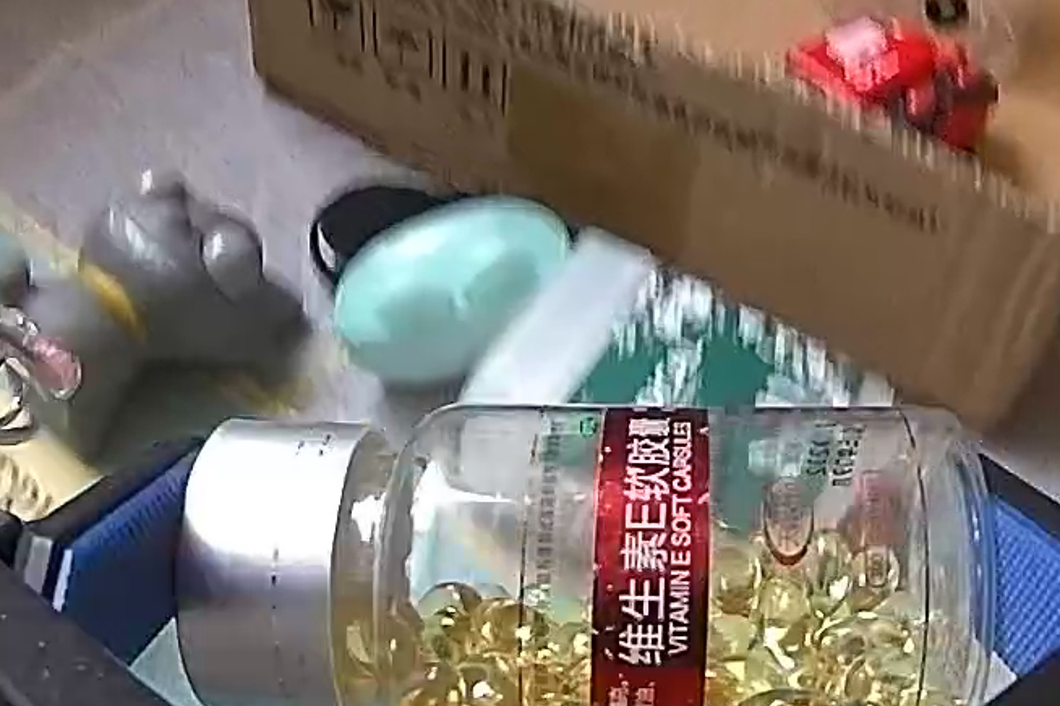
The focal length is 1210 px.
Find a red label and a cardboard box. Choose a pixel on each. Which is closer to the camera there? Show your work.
Red label: at (650, 481), depth ≈ 11.4 cm
Cardboard box: at (623, 94), depth ≈ 30.1 cm
Comparison: 11.4 < 30.1
Answer: red label
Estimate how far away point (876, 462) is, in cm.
11.7
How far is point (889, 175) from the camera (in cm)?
27.2
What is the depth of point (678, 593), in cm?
10.6
